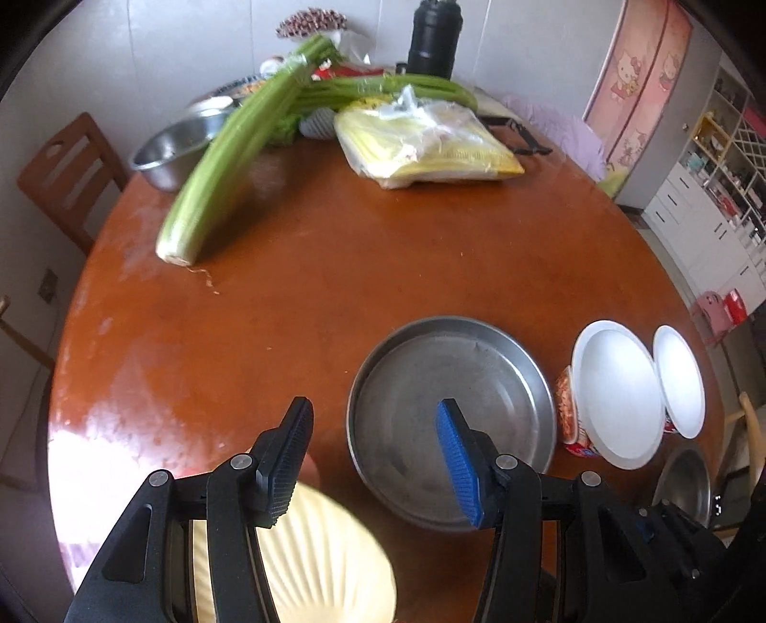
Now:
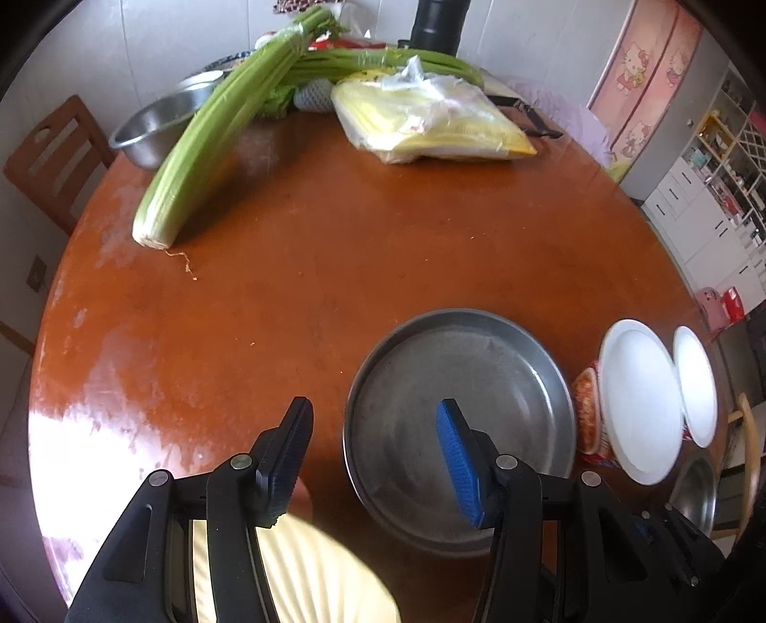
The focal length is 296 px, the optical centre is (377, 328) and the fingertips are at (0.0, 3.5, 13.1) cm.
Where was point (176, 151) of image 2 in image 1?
[196, 177]
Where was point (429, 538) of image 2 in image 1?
[426, 517]
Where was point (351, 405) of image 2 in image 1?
[353, 400]
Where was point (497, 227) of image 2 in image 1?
[486, 244]
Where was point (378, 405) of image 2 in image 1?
[378, 400]
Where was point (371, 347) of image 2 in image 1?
[370, 350]
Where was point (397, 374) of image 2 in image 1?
[394, 374]
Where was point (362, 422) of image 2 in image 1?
[364, 414]
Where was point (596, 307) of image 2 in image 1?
[580, 313]
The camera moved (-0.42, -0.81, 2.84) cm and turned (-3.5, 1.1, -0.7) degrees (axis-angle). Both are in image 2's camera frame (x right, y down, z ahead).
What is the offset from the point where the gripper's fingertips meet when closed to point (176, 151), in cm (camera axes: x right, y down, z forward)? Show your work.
In image 1: (196, 177)
Lens distortion: too large to triangulate
Depth by eye ≈ 16.3 cm
Right of the camera ≈ -16.0 cm
Down from the camera ≈ -14.1 cm
From the fingertips = (right, down, depth) − fingertips = (-16.0, -14.1, 16.3) − (0.0, 3.5, 13.1) = (-16.0, -17.6, 3.2) cm
Would closing now pinch that exact spot? no
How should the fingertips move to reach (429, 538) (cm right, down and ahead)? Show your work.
In image 1: (426, 517)
Lens distortion: too large to triangulate
Depth by eye ≈ 12.4 cm
Right of the camera ≈ 2.7 cm
Down from the camera ≈ 10.9 cm
From the fingertips = (right, down, depth) − fingertips = (2.7, 10.9, 12.4) − (0.0, 3.5, 13.1) = (2.7, 7.4, -0.7) cm
Would closing now pinch that exact spot? no
